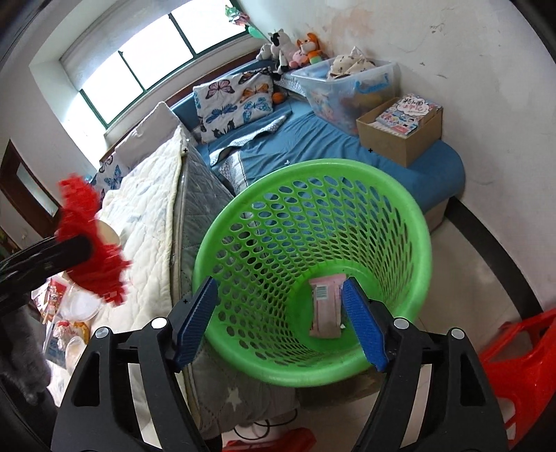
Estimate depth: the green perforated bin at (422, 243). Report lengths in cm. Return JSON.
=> {"value_cm": 16.1}
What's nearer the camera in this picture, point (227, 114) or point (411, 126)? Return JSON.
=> {"value": "point (411, 126)"}
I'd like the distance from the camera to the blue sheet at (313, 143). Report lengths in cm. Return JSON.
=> {"value_cm": 82.0}
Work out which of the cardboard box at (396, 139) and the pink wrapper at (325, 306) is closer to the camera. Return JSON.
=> {"value": "pink wrapper"}
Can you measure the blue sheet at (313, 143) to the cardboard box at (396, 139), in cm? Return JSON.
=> {"value_cm": 37.0}
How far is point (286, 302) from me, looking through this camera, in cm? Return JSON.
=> {"value_cm": 40.8}
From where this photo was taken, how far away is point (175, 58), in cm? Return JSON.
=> {"value_cm": 161.5}
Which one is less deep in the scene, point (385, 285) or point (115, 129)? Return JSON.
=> {"value": "point (385, 285)"}
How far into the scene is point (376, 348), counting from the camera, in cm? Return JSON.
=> {"value_cm": 6.6}
